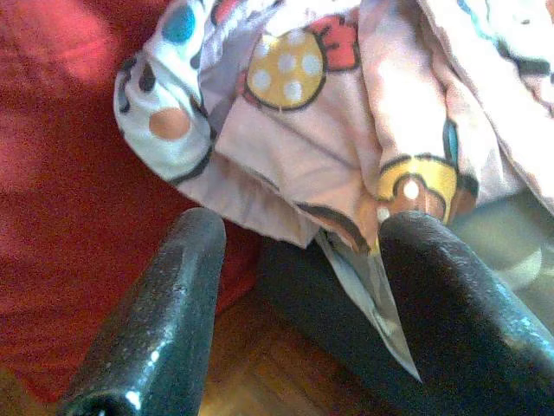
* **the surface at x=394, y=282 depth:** 9.6 centimetres
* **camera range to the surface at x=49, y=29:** 20.6 centimetres
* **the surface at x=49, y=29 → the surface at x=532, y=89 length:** 29.9 centimetres
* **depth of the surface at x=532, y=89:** 22.2 centimetres
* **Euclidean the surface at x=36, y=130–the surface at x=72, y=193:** 6.5 centimetres
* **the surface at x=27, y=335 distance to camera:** 37.3 centimetres
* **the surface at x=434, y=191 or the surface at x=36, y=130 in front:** the surface at x=434, y=191
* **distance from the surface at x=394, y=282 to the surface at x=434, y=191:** 13.4 centimetres
